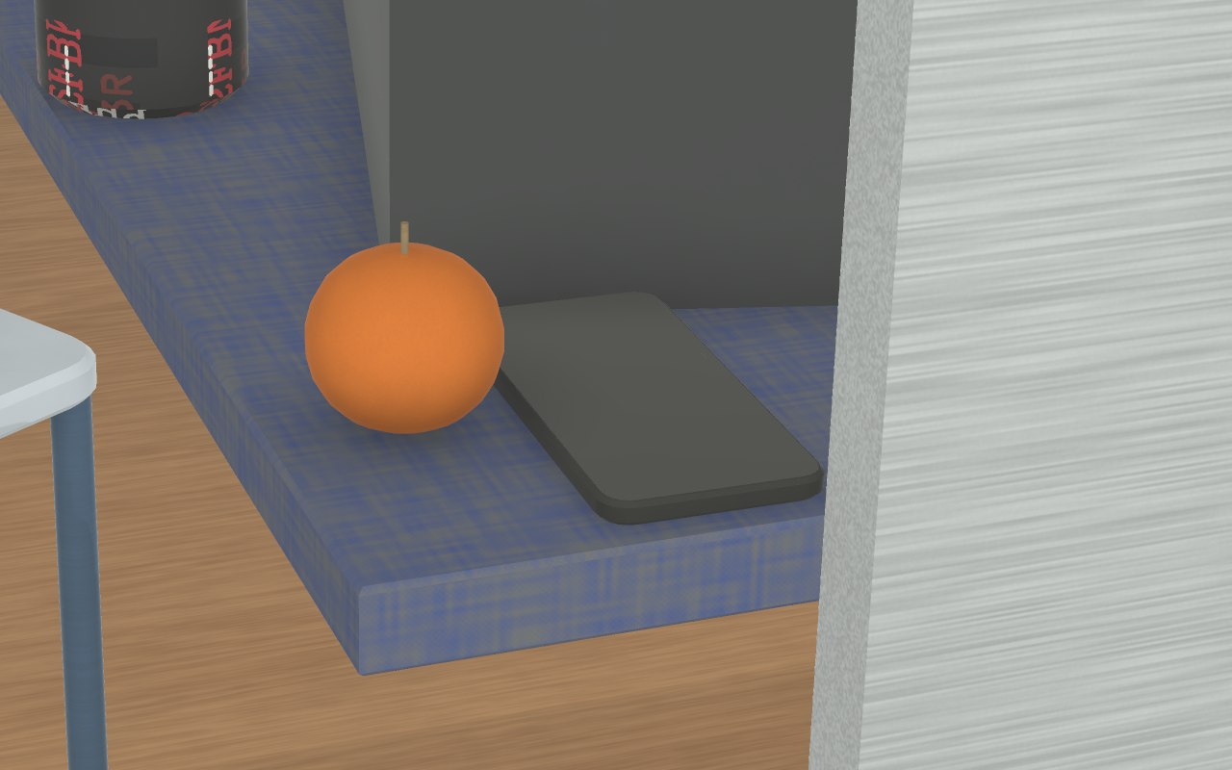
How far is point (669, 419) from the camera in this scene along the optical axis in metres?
0.993

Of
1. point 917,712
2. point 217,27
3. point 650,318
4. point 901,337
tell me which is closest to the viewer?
point 901,337

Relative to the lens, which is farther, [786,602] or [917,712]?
[786,602]

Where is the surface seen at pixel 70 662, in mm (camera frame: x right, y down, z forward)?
(-377, 192, 2140)

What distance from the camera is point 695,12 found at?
3.449 ft

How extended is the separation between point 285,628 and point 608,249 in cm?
163.0

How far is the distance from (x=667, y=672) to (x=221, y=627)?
38.8cm

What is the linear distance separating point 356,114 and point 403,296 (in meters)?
0.322

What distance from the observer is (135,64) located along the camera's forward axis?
1244 mm

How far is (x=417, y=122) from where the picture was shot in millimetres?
1055

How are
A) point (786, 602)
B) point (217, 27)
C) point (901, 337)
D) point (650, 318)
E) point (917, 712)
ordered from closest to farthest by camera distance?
point (901, 337), point (917, 712), point (786, 602), point (650, 318), point (217, 27)

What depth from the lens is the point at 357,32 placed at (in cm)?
127.4

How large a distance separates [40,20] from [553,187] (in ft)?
0.965

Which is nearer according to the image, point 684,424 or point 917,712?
point 917,712

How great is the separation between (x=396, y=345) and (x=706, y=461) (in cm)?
10.3

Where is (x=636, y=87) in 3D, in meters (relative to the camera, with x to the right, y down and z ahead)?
(0.007, -0.102, 1.060)

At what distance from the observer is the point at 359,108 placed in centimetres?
127.4

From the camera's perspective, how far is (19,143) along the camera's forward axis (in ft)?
12.258

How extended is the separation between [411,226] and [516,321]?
5.0 centimetres

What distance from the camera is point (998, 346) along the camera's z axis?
527 millimetres

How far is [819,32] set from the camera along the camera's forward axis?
1.060 meters

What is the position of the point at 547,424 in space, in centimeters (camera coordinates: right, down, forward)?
(-2.2, 1.3, 98.7)
